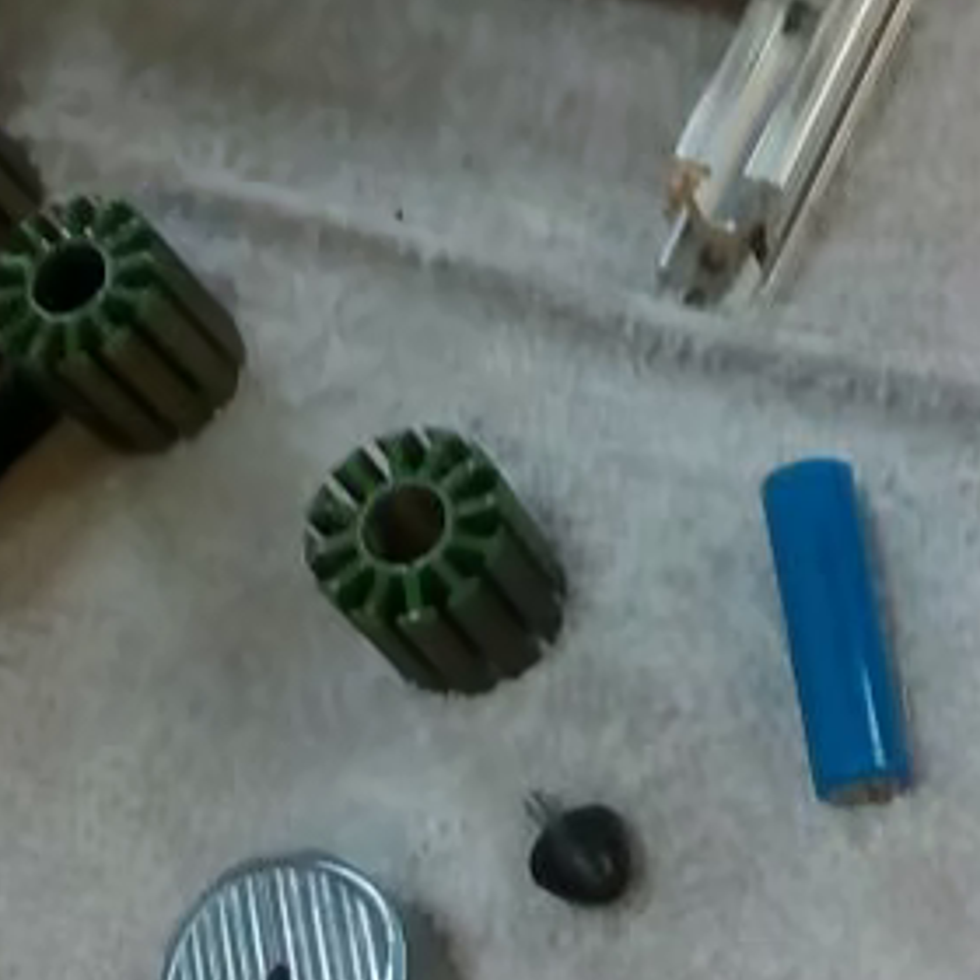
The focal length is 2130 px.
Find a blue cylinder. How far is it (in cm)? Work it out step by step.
Location: (820, 551)
Edges: (806, 464), (868, 798)
Apparent size = √((868 - 806)² + (798 - 464)²) = 340 px
Physical size ≈ 6.6 cm
Distance from the camera = focal length · physical size / apparent size = 2130 · 6.6 / 340 = 41.3 cm
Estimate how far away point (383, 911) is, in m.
0.385
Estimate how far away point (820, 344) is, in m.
0.425
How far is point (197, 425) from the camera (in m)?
0.463
